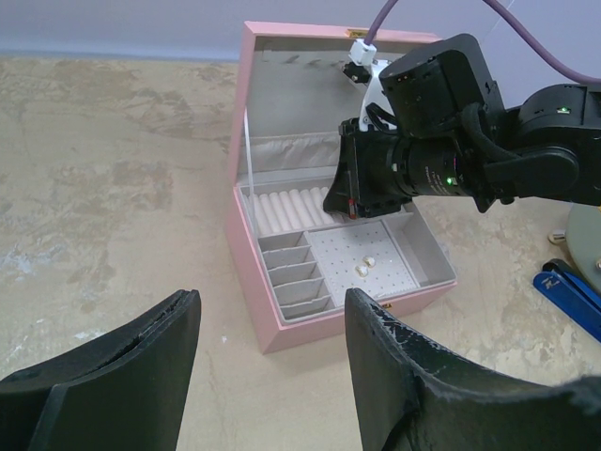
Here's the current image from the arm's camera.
(1) is the box lid on the gripper's right side
(Y/N)
Solution: Y
(2) What about the pink jewelry box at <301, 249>, within 15 centimetres of the jaw tips? (Y/N)
Solution: N
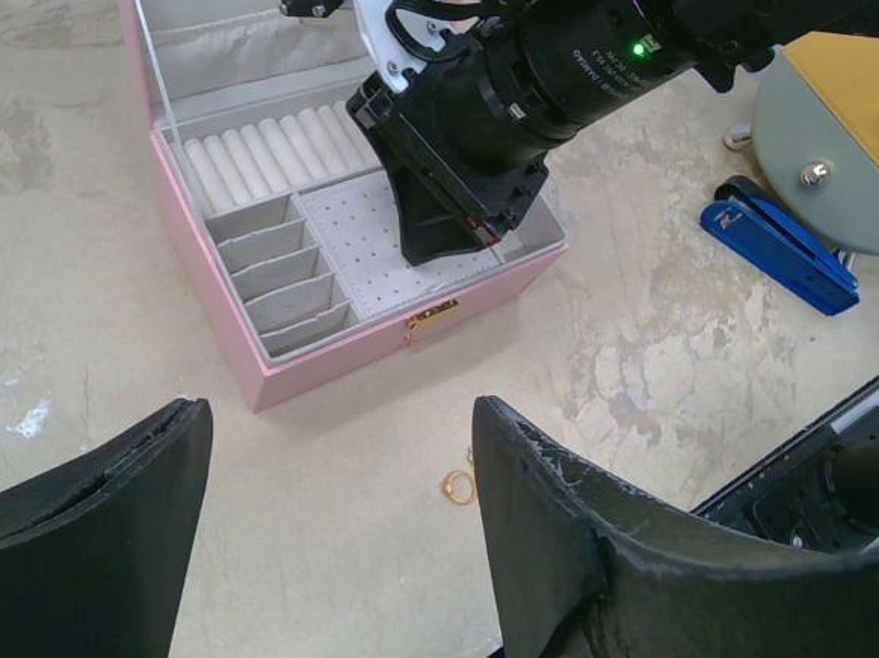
(3) is the box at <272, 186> on the gripper's right side
(Y/N)
Solution: N
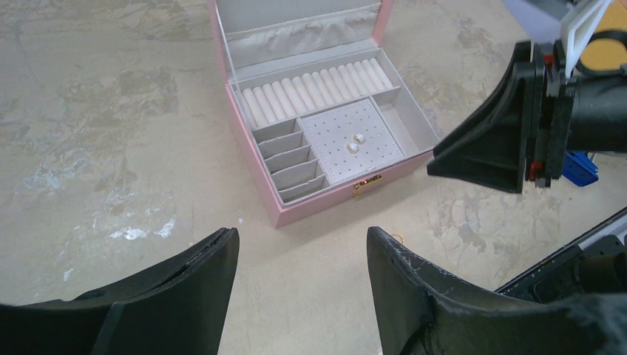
(4) is the box at <333, 132> on the gripper's right side
(Y/N)
Solution: Y
